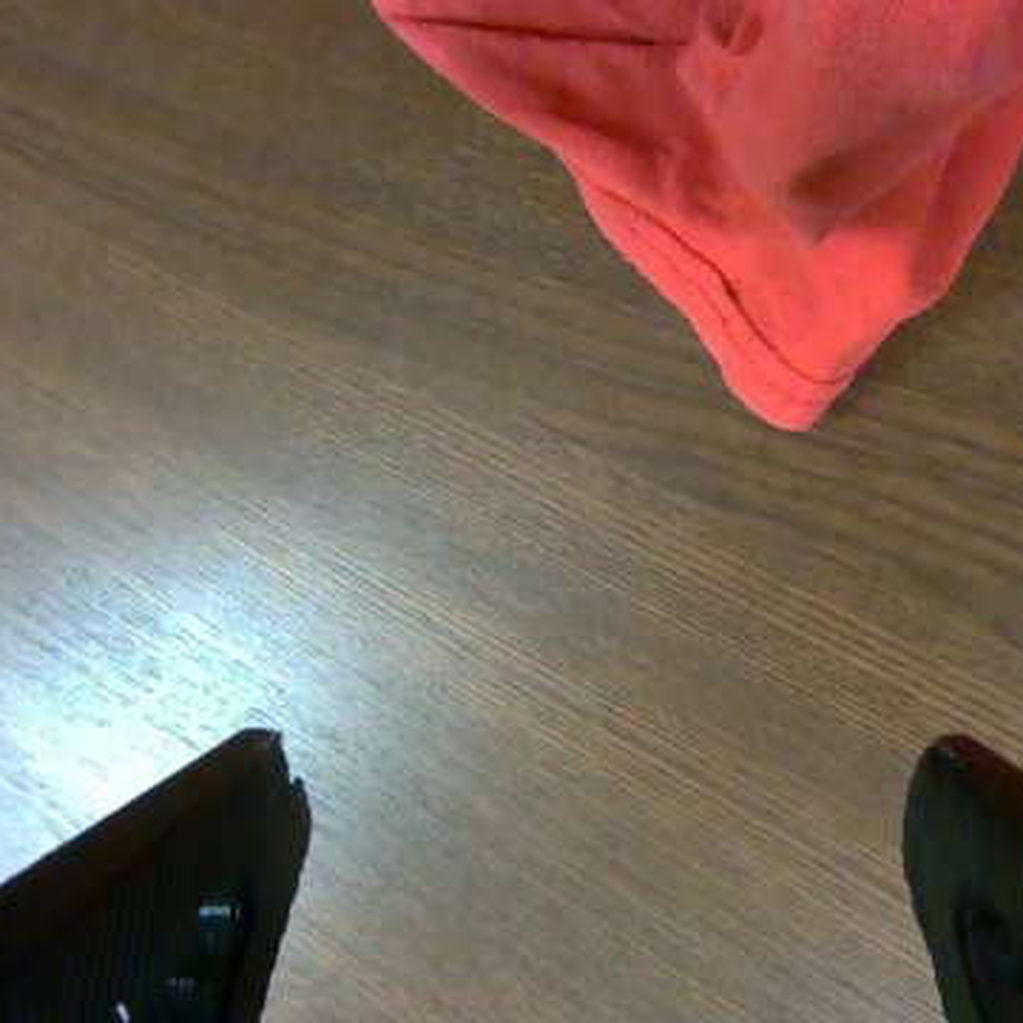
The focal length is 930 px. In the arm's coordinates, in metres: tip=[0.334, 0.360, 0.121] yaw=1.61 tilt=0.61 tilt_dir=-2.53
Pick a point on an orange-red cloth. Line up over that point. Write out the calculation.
Orange-red cloth: at (782, 132)
Spot straight below the gripper: (795, 696)
Offset right in the image ~ 0.007 m
Offset up in the image ~ 0.110 m
Image right, in the arm's axes = (cos(yaw), sin(yaw)) = (cos(1.61), sin(1.61)) = (-0.039, 0.999)
Image up, in the arm's axes = (-sin(yaw), cos(yaw)) = (-0.999, -0.039)
Move = offset right * image right + offset up * image up = 0.007 * (-0.039, 0.999) + 0.110 * (-0.999, -0.039) = (-0.110, 0.003) m
Target = tip + move = (0.334, 0.360) + (-0.110, 0.003) = (0.224, 0.363) m
Distance to move = sqrt((-0.110)**2 + 0.003**2) = 0.110 m
Lined up before the move (within 0.02 m)? 0.110 >= 0.02, so no
